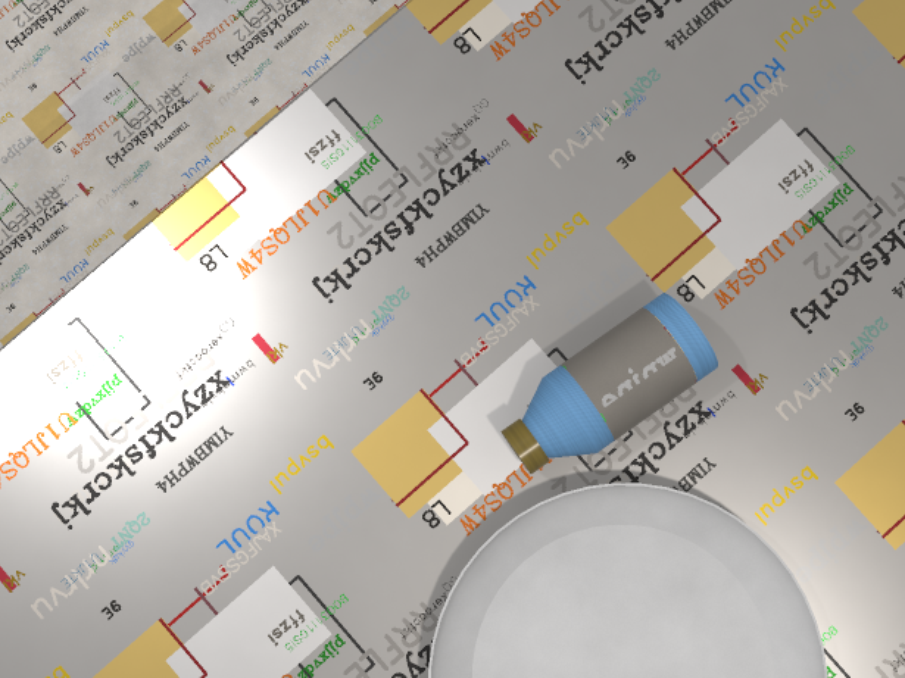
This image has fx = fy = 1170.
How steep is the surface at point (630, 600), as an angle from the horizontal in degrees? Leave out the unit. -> 0
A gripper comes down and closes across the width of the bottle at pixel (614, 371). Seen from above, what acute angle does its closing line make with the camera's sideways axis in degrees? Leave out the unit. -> 58
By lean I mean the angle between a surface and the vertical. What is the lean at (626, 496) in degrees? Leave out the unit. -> 49
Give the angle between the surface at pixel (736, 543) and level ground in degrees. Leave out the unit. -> 36
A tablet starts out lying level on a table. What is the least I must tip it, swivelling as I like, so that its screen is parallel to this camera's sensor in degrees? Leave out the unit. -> 4
